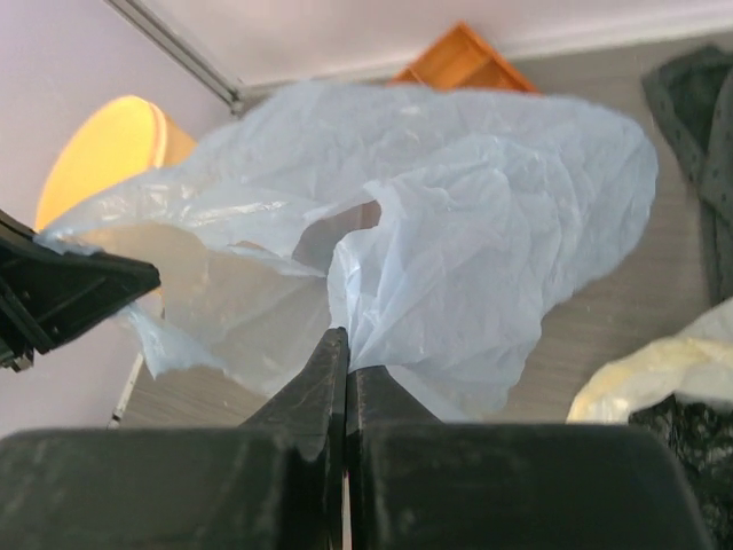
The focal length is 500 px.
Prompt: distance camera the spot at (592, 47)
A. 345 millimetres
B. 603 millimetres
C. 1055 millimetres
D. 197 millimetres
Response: B

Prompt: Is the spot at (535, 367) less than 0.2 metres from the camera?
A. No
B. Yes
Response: A

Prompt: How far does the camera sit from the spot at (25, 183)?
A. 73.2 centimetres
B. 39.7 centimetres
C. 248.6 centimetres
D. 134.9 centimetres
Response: A

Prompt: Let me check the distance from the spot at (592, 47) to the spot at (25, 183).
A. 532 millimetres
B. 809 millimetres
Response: B

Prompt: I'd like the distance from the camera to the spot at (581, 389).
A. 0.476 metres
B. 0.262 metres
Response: A

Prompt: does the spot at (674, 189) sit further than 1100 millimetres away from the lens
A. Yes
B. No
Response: B

